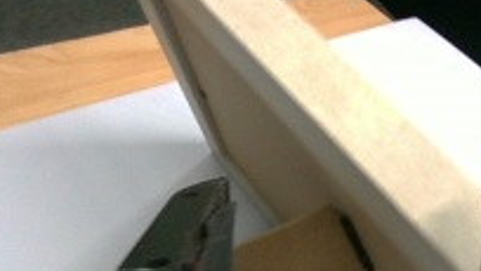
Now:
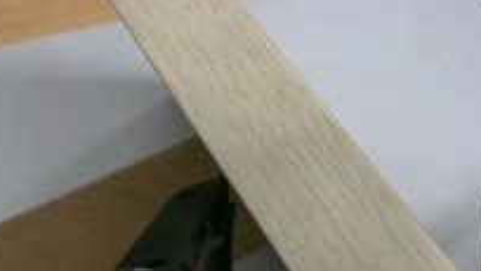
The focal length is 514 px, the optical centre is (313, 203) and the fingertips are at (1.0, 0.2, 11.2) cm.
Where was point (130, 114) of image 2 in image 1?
[171, 178]
